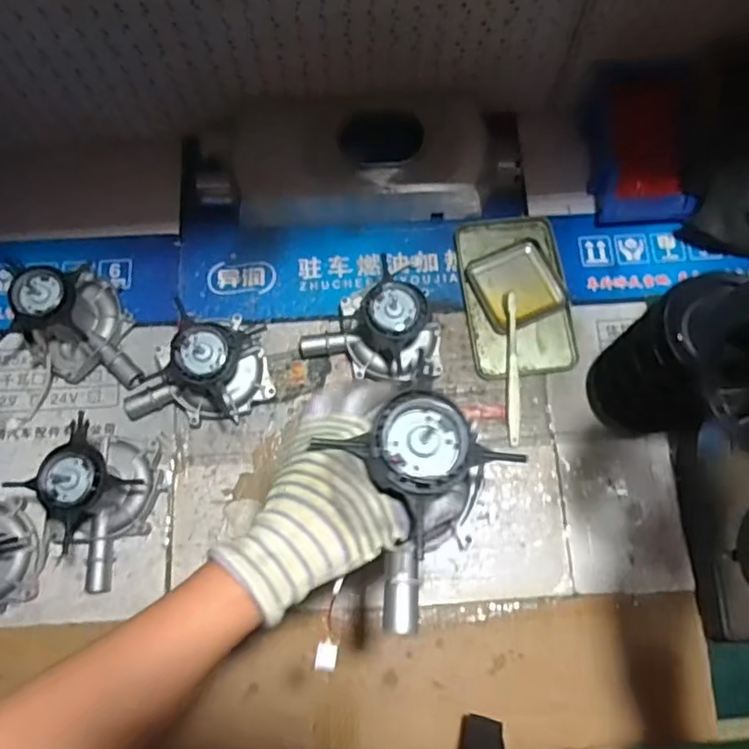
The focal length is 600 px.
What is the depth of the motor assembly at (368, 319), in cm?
65.0
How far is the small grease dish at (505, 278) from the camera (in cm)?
70.9
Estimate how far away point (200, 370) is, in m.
0.584
